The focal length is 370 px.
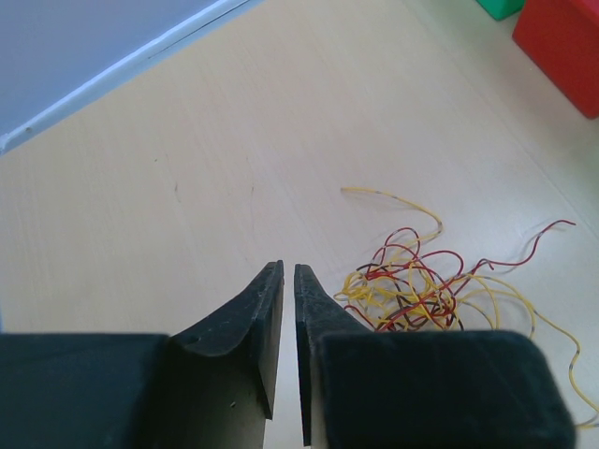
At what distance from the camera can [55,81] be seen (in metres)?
0.415

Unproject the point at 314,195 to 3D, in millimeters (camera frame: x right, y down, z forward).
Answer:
(11, -30, 323)

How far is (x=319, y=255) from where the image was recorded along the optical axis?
0.308m

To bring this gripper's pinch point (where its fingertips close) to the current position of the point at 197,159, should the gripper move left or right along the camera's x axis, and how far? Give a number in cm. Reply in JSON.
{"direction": "left", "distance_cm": 9.6}

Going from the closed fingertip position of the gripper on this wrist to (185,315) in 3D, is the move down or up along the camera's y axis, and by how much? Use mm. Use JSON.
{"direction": "down", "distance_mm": 59}

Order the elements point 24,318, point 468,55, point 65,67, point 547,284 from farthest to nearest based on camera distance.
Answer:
point 65,67 > point 24,318 > point 468,55 > point 547,284

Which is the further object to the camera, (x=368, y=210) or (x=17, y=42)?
(x=17, y=42)

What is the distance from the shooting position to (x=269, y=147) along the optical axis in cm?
34.5

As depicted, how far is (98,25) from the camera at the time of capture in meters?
0.383

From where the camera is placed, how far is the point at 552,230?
27.4 centimetres

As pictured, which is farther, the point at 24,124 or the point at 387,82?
the point at 24,124

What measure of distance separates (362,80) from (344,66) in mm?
24

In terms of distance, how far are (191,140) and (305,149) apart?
12.0cm

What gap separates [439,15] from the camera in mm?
343

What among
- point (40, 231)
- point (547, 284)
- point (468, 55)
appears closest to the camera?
point (547, 284)

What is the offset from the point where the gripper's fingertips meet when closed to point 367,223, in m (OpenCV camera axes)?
(0.060, -0.022, 0.157)

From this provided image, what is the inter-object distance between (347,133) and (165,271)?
8.24 inches

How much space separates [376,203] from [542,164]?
133mm

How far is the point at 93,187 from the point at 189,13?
0.730ft

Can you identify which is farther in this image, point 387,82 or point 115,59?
point 115,59

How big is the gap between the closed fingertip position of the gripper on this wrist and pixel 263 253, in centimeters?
17.2

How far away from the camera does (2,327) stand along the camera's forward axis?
1.182 ft

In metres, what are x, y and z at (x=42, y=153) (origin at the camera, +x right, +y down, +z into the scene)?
(-0.292, -0.086, 0.408)

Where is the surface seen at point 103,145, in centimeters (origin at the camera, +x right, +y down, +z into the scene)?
(-21.4, -9.1, 39.1)

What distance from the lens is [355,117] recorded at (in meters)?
0.334

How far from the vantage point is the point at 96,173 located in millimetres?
383
